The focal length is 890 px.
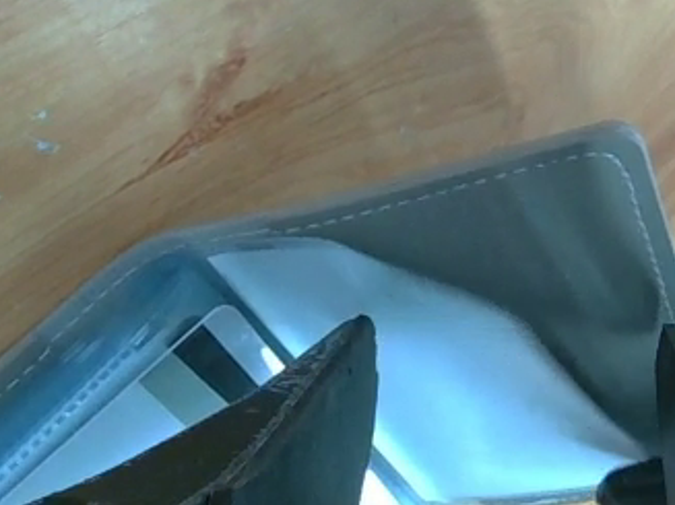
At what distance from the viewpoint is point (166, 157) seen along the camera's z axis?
0.15 metres

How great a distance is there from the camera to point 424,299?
14.7 centimetres

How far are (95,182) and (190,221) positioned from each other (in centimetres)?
1.7

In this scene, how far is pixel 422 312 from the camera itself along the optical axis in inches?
5.90

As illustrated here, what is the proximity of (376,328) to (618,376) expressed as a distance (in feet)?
0.14

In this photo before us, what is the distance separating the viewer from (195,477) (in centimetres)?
8.8

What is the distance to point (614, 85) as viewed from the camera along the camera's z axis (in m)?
0.20

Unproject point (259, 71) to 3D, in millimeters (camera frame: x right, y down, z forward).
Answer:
(-12, -30, 153)

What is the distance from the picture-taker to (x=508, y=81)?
0.605ft

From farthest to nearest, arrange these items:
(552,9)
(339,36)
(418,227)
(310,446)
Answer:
(552,9), (339,36), (418,227), (310,446)

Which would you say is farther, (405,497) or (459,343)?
(405,497)

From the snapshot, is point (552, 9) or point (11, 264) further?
point (552, 9)

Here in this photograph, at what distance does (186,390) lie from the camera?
0.544 ft

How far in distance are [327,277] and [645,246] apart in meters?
0.05

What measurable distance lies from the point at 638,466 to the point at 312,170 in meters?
0.08

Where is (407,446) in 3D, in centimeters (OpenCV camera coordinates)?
(1.4, 3.8, 17.9)

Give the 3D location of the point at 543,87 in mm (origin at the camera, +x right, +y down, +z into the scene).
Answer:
(45, -36, 191)

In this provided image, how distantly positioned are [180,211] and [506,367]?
61mm

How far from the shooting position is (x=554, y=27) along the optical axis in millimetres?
186

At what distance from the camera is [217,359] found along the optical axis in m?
0.17

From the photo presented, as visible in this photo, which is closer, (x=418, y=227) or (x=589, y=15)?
(x=418, y=227)

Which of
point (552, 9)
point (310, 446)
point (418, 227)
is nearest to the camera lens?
point (310, 446)

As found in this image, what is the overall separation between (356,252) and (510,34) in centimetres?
6.5
